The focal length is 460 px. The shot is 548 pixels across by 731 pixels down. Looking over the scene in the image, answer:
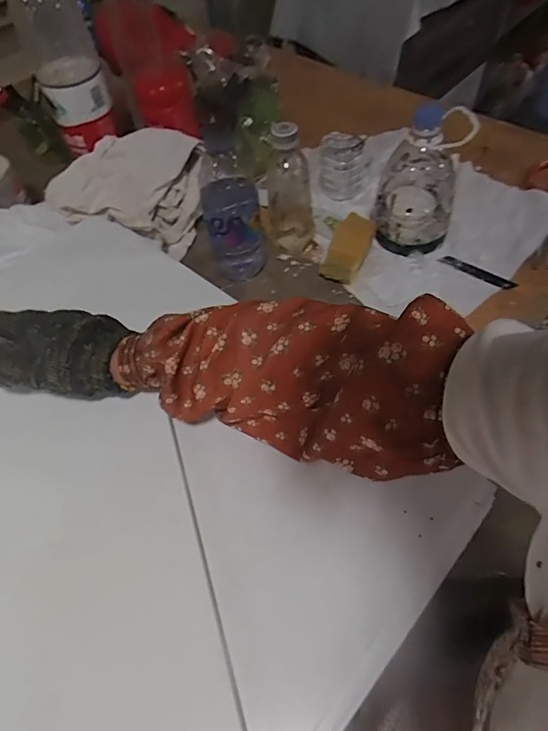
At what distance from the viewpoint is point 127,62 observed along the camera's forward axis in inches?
29.16

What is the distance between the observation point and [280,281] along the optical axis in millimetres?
625

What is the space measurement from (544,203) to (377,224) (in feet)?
0.790

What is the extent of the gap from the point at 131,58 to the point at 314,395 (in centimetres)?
69.7

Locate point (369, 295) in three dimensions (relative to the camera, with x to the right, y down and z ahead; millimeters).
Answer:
(121, -89, 589)

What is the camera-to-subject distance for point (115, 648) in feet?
2.201

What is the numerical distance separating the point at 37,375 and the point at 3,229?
0.350 m

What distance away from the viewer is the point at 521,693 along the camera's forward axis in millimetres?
236

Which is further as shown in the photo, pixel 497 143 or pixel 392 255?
pixel 497 143

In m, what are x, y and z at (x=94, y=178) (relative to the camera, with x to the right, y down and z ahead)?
(-0.238, -0.247, 0.614)

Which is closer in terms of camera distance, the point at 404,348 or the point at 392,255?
the point at 404,348

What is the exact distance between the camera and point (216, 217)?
542 millimetres

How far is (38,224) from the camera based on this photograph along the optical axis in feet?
2.060

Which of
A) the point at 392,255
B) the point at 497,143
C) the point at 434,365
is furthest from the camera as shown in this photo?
the point at 497,143

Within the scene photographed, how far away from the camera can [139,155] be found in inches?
25.83

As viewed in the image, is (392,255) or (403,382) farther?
(392,255)

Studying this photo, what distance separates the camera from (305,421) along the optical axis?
358 millimetres

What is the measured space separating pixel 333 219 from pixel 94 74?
1.277ft

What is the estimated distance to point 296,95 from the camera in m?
1.004

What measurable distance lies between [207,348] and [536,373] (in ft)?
0.733

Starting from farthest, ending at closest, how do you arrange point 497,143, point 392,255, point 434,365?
point 497,143
point 392,255
point 434,365

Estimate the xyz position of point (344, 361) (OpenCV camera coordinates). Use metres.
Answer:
(0.044, -0.003, 0.290)

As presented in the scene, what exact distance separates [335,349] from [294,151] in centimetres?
34.9
